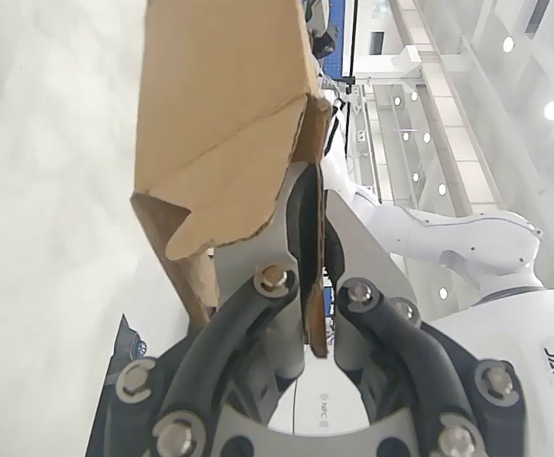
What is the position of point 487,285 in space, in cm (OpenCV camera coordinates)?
(33.4, 9.3, 56.0)

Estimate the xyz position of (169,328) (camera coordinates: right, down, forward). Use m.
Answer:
(-0.589, 0.547, 2.146)

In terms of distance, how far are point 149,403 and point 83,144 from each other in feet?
1.173

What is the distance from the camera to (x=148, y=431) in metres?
0.071

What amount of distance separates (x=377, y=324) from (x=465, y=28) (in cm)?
719.6

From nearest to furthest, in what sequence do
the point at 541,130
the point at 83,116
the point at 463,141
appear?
the point at 83,116, the point at 541,130, the point at 463,141

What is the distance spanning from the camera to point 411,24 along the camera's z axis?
6.589 meters

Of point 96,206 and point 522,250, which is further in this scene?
point 522,250

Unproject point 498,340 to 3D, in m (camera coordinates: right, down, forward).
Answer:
(0.269, 0.137, 0.428)

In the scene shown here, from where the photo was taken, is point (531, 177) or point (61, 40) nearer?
point (61, 40)

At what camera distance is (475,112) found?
17.754ft

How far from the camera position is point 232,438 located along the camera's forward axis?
0.067 m

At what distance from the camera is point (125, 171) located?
0.457m

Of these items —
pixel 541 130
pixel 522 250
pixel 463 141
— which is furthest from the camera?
pixel 463 141

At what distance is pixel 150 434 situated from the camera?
7.0cm

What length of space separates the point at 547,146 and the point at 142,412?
5.612 m

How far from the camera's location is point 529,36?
4476 millimetres

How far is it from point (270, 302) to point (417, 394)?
37 mm

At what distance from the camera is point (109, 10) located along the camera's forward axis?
0.399 meters

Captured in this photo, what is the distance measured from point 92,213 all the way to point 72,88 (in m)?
0.122

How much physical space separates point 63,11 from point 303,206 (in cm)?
34.5

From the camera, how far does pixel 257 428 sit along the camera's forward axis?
67mm

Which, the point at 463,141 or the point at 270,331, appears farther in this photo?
the point at 463,141
